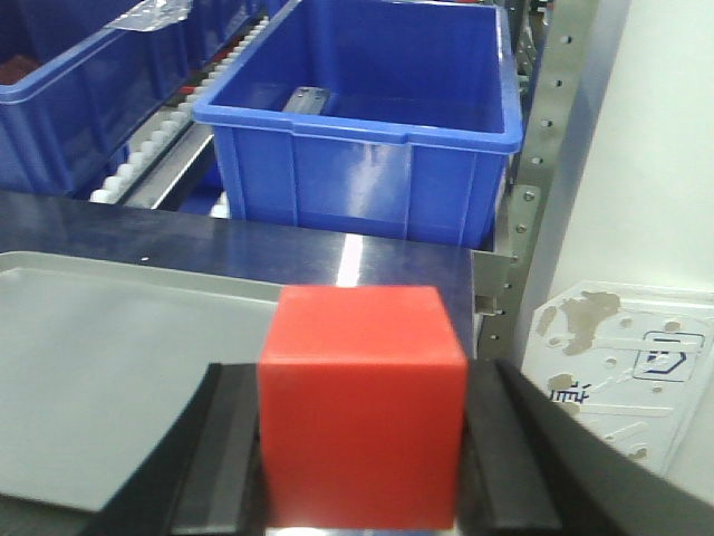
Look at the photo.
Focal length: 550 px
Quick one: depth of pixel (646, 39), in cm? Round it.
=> 70
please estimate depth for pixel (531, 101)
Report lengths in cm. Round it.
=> 69
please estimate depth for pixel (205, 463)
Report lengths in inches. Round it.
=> 3
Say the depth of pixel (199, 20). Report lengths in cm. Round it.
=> 102
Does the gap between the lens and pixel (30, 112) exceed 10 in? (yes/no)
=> Yes.
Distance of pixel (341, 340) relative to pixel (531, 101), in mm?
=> 673
